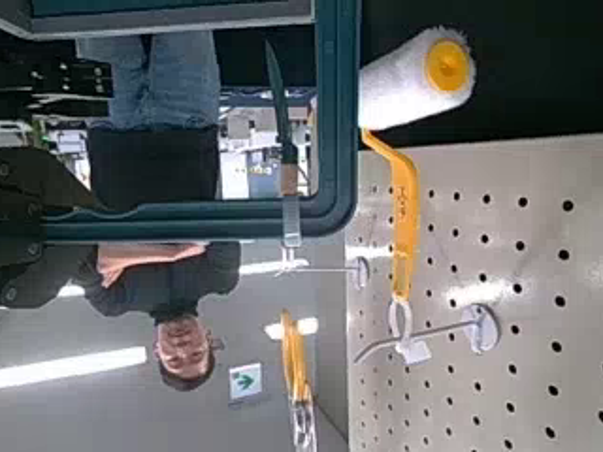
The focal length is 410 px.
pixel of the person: (168, 283)
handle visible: Yes.
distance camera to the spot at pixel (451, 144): 365 mm.
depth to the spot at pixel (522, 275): 281 mm.
